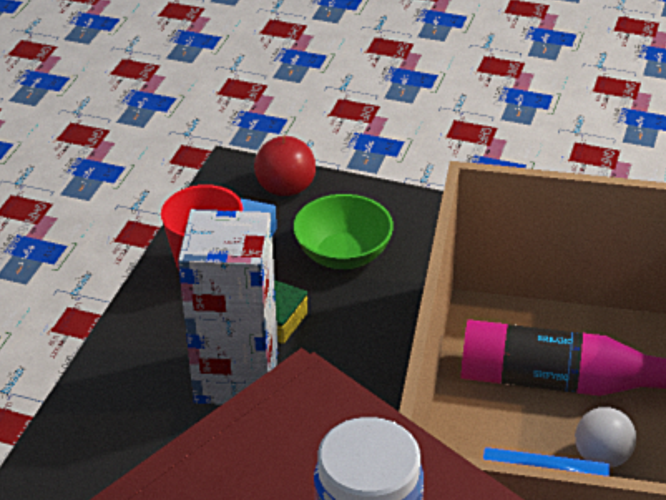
Q: What's the depth of the bottle at column 567, row 361 in this frame?
A: Roughly 139 cm
Q: Compute the depth of the surface at column 517, row 228 in camera coordinates.
A: Roughly 147 cm
Q: How far does the box at column 228, row 301 lie from the point of view of this shot?
A: Roughly 133 cm
Q: Guess how far the surface at column 527, row 308 is from the lens.
A: Roughly 152 cm
